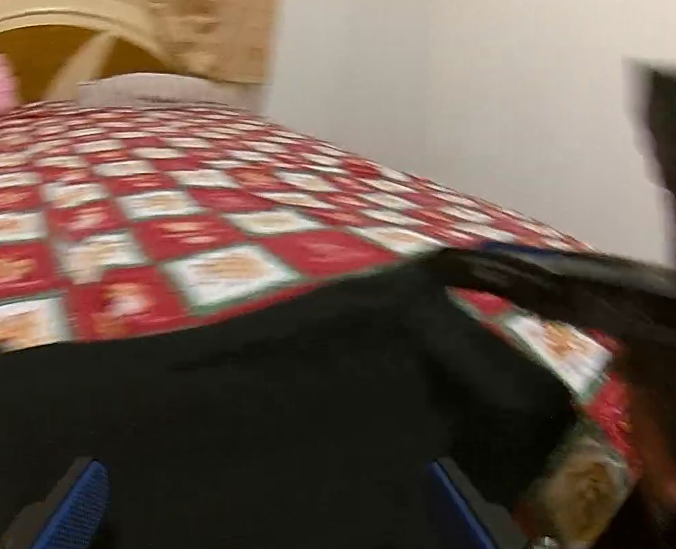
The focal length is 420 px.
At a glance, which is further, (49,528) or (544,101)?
(544,101)

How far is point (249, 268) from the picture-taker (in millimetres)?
294

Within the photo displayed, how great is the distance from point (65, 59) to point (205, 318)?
59.87 inches

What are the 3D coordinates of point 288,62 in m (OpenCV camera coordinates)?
(-0.185, -1.011, 1.778)

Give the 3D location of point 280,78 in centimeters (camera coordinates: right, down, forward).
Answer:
(-22.7, -93.1, 179.6)

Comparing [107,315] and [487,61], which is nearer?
[107,315]

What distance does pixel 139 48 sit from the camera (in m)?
1.302

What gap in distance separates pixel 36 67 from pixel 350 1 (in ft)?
4.549

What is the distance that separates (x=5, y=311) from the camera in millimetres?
207

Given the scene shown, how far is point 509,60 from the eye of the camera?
1213 mm

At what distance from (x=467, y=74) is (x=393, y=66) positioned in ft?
1.212

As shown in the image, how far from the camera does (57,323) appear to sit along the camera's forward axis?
213mm

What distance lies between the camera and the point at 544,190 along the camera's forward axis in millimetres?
1207

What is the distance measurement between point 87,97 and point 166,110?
0.298 metres

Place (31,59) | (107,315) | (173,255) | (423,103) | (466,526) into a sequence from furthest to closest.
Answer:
1. (423,103)
2. (31,59)
3. (173,255)
4. (107,315)
5. (466,526)

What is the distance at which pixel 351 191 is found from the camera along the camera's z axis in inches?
24.59

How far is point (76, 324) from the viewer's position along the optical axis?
0.714 ft
